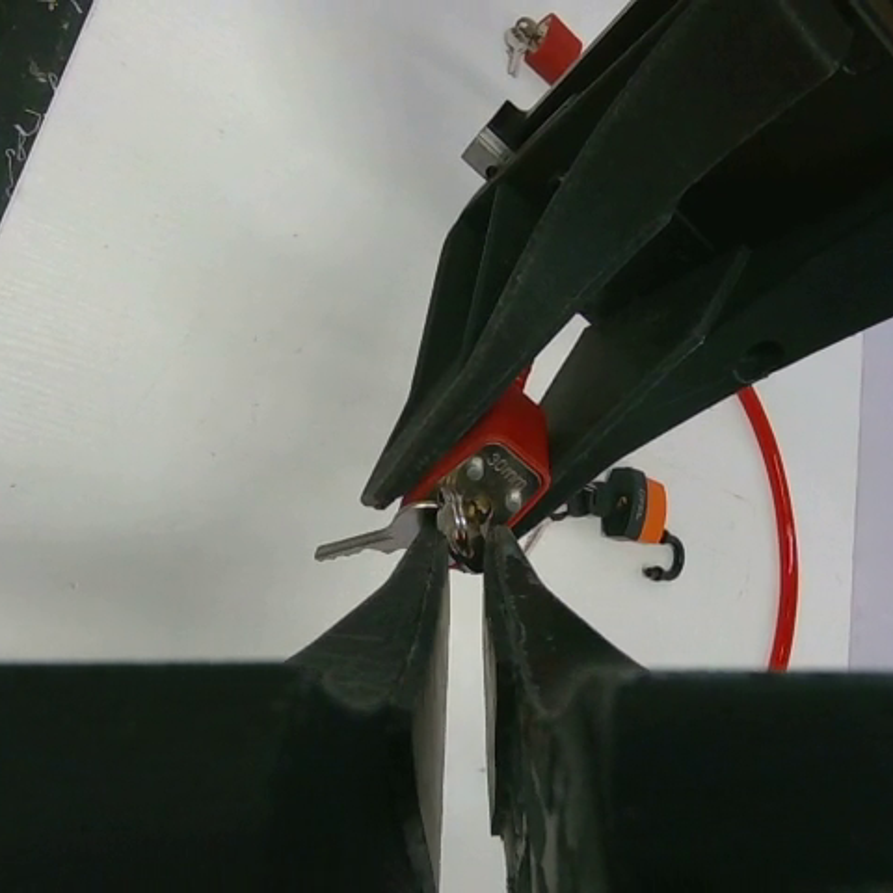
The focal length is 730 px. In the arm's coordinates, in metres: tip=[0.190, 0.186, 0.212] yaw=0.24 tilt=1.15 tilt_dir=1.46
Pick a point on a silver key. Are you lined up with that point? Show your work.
Silver key: pixel (415, 516)
Going straight down, the gripper lands at: (177, 559)
Error right in the picture ~ -0.010 m, after correcting for the viewing angle (in raw pixels, the point is right of the landing spot)
Error up in the picture ~ 0.006 m
Picture right, in the arm's axes = (cos(yaw), sin(yaw)) = (cos(0.24), sin(0.24)) = (0.971, 0.238)
Picture up, in the arm's axes = (-sin(yaw), cos(yaw)) = (-0.238, 0.971)
Move = error right * picture right + error up * picture up = -0.010 * (0.971, 0.238) + 0.006 * (-0.238, 0.971) = (-0.011, 0.003) m
New position = tip + move = (0.190, 0.186) + (-0.011, 0.003) = (0.179, 0.189) m
Distance to move = sqrt((-0.011)**2 + 0.003**2) = 0.011 m
Lined up (within 0.02 m)? 0.011 < 0.02, so yes
